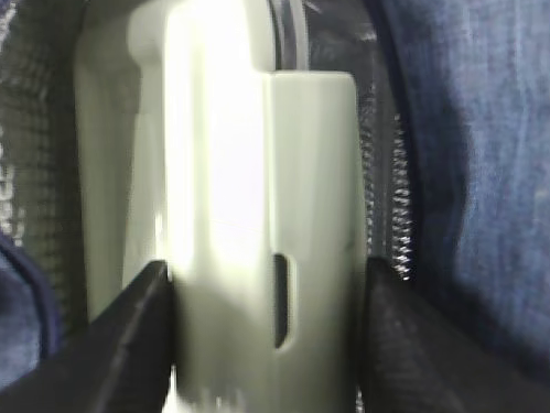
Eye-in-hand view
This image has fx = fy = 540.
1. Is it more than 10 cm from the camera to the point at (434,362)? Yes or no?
No
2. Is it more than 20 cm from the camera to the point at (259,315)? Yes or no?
No
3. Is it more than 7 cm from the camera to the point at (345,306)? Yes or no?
Yes
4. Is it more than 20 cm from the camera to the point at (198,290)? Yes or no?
No
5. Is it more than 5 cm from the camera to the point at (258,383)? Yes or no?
Yes
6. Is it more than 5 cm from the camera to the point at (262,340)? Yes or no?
Yes
